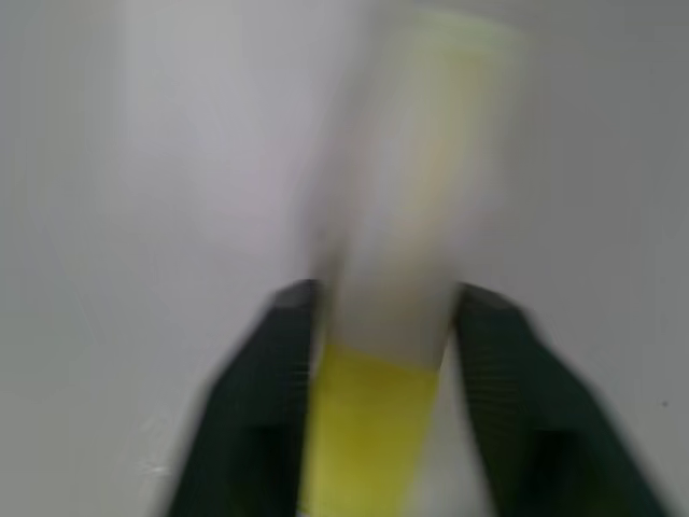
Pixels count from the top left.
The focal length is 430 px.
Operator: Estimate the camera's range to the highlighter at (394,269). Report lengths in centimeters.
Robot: 8.8 centimetres
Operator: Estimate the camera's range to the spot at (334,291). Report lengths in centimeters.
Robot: 9.1 centimetres
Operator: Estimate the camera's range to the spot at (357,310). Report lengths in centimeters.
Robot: 8.8 centimetres
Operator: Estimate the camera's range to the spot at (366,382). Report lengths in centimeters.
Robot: 8.5 centimetres
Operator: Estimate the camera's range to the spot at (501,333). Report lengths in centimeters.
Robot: 7.5 centimetres
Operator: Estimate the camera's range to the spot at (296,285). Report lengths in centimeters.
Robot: 8.2 centimetres
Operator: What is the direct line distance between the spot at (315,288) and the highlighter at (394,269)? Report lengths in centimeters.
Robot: 1.8 centimetres
